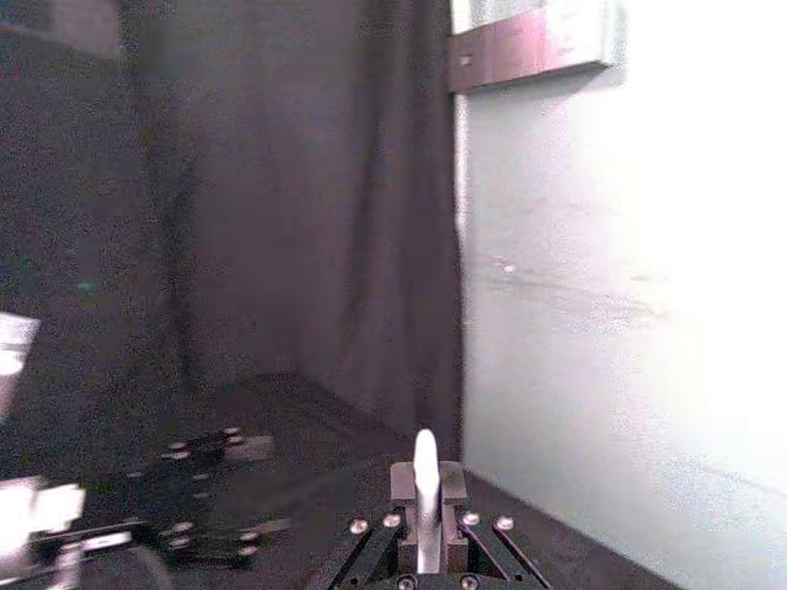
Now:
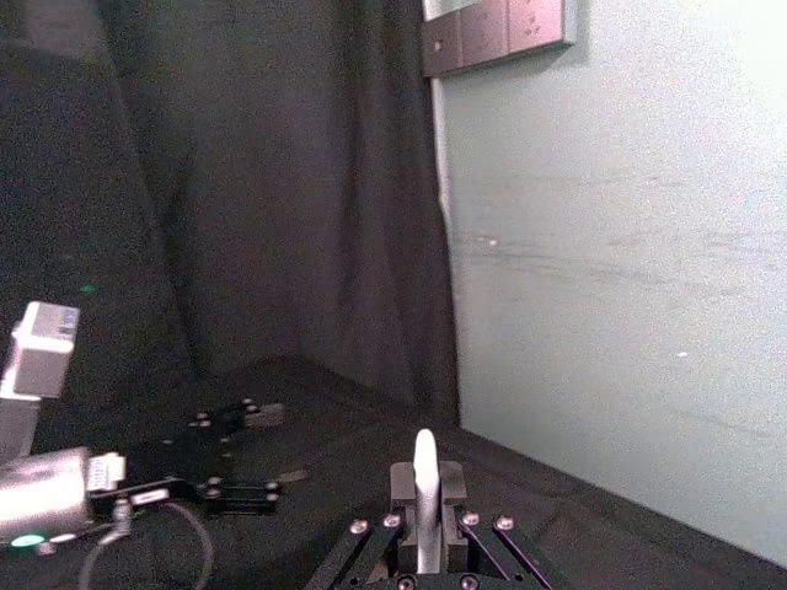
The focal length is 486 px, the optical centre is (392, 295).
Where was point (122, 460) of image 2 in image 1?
[80, 494]
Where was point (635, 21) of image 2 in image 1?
[678, 44]
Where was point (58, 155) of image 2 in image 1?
[58, 147]
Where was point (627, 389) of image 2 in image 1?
[646, 436]
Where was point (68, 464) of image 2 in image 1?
[11, 497]
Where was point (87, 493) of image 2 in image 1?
[32, 534]
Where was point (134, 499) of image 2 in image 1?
[88, 543]
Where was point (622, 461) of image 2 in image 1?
[635, 513]
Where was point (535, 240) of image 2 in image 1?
[555, 269]
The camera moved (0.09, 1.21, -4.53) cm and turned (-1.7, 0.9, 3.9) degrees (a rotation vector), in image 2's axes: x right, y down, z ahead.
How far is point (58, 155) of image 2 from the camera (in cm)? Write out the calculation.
Match in image 1: (58, 147)
Lens distortion: small
With the camera's turn undone = (58, 147) rotated by (1.7, -0.9, -3.9) degrees = (34, 153)
Disparity in x = 34 - 58 = -24 px
Pixels from centre = 34 - 392 = -358 px
Depth = (focal length * move right - pixels from centre * move ahead) / disparity = (486 * 0.09 - (-358) * (-4.53)) / (-24) = (43.74 - 1621.74) / (-24) = -1578 / (-24) = 65.8 cm
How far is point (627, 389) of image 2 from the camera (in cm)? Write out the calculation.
Match in image 1: (646, 436)
Lens distortion: small
With the camera's turn undone = (646, 436) rotated by (1.7, -0.9, -3.9) degrees = (643, 402)
Disparity in x = 643 - 627 = 16 px
Pixels from centre = 643 - 392 = 251 px
Depth = (focal length * move right - pixels from centre * move ahead) / disparity = (486 * 0.09 - 251 * (-4.53)) / 16 = (43.74 - (-1137.03)) / 16 = 1180.77 / 16 = 73.8 cm
